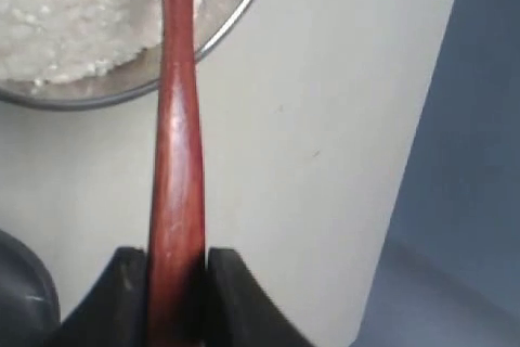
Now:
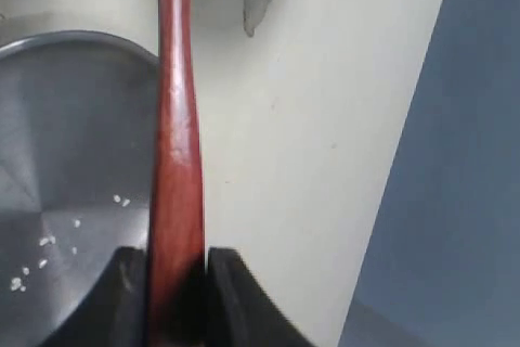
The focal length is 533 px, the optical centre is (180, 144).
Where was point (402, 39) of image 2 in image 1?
out of view
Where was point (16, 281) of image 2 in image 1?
out of view
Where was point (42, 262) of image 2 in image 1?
out of view
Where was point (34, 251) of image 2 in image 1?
out of view
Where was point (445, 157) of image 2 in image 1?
[497, 100]
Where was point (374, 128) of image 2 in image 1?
[380, 113]
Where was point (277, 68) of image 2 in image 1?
hidden
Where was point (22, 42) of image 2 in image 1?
out of view
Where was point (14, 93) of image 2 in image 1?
out of view
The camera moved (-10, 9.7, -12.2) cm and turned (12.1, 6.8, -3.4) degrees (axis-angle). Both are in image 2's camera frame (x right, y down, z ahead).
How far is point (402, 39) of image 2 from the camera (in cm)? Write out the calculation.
Match in image 1: out of view, so can't triangulate
Estimated depth ~ 55.2 cm
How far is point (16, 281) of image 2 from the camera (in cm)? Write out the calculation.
Match in image 1: out of view, so can't triangulate
Estimated depth ~ 28.9 cm
